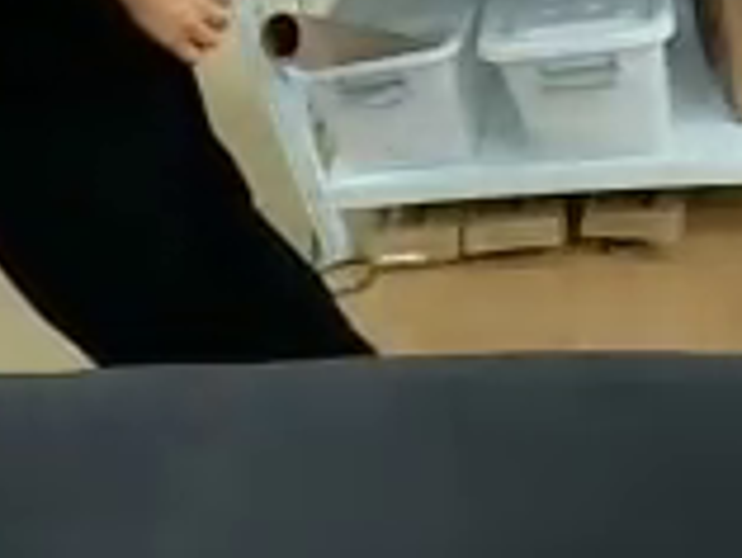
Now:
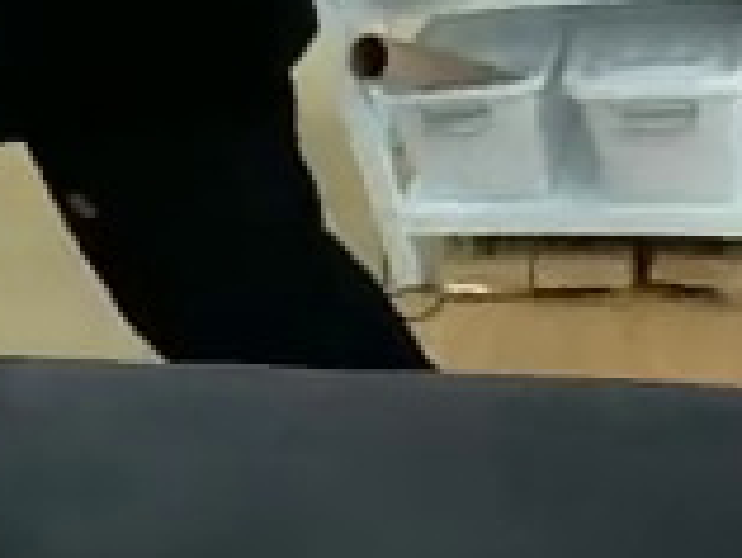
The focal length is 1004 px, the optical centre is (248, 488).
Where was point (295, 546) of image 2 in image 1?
[193, 551]
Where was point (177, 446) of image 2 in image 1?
[77, 457]
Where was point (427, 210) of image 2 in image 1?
[352, 184]
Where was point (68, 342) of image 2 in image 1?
out of view
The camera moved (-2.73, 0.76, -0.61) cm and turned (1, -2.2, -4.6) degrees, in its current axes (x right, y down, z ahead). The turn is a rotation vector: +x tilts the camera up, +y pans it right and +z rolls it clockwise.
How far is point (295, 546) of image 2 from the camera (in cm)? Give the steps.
In image 1: (193, 551)
Lens distortion: small
Without the rotation = (193, 551) rotated by (-1, 2.2, 4.6) degrees = (226, 565)
Disparity in x = 226 - 295 = -69 px
Pixels from centre = 226 - 248 = -22 px
Depth = (focal length × move right - pixels from centre × move ahead) / disparity = (1004 × (-2.73) - (-22) × (-0.61)) / (-69) = (-2740.92 - 13.42) / (-69) = -2754.34 / (-69) = 39.9 cm
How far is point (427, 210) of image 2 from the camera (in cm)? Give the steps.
In image 1: (352, 184)
Lens distortion: too large to triangulate
Estimated depth ≈ 172.8 cm
